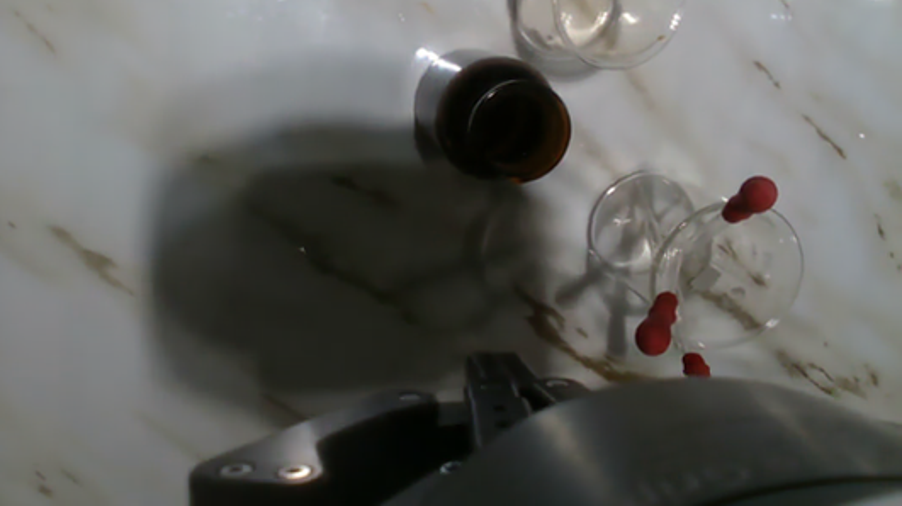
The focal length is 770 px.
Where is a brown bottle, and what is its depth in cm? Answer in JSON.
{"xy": [491, 116], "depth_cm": 31.7}
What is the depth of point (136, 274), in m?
0.416
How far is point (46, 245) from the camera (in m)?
0.408
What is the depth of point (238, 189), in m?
0.410
